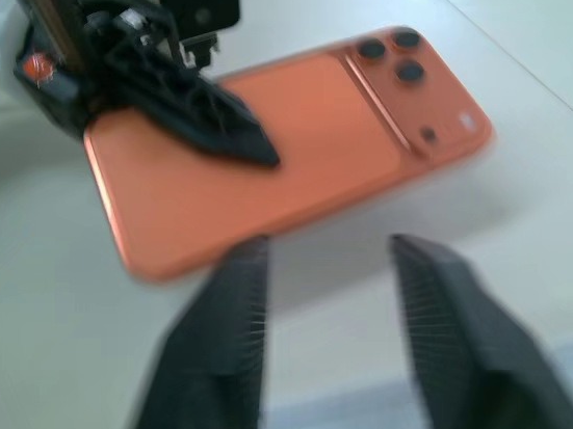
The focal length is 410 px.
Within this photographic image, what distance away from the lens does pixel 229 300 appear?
0.229 ft

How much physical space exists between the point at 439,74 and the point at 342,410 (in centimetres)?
14.9

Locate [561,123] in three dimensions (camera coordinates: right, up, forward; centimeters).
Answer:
(17.6, 5.9, 25.7)

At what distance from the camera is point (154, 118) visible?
0.513ft

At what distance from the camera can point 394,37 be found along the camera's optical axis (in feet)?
0.63

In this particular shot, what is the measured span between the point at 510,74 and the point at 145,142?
269mm

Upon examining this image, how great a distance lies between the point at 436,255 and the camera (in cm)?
8.1

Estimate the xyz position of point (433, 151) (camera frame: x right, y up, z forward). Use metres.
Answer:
(0.060, 0.026, 0.165)

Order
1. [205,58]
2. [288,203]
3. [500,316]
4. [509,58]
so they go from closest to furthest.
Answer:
[500,316]
[288,203]
[205,58]
[509,58]

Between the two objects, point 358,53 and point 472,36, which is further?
point 472,36

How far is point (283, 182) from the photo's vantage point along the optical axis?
6.09 inches

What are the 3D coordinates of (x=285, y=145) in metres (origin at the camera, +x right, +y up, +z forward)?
(0.000, 0.027, 0.162)

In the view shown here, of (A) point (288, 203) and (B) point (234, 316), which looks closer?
(B) point (234, 316)

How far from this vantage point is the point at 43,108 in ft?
0.53

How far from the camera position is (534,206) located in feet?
0.68

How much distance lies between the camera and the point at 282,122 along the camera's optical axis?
167mm

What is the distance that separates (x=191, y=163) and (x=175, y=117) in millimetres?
18

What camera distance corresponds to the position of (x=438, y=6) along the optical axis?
369mm

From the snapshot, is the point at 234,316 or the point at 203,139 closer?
the point at 234,316

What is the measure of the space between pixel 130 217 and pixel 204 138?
3.9 centimetres

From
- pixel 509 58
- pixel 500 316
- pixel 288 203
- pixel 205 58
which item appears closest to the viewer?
pixel 500 316

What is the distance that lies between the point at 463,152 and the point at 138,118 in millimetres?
130
